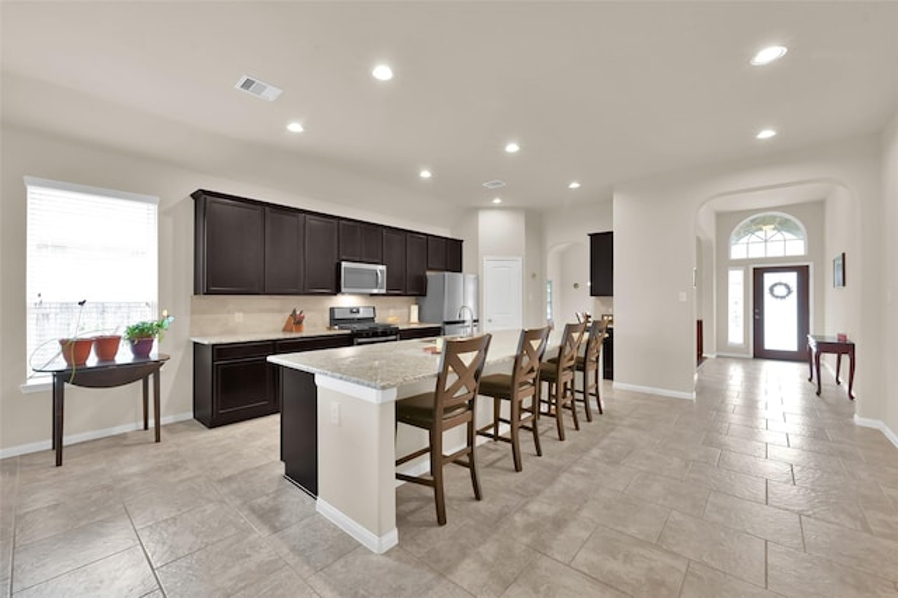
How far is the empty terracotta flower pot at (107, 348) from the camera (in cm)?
326.4
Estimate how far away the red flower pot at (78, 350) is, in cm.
303.0
